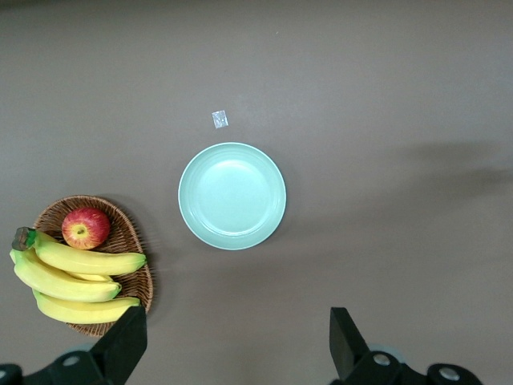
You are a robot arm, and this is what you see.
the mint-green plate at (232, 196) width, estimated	19.5 centimetres
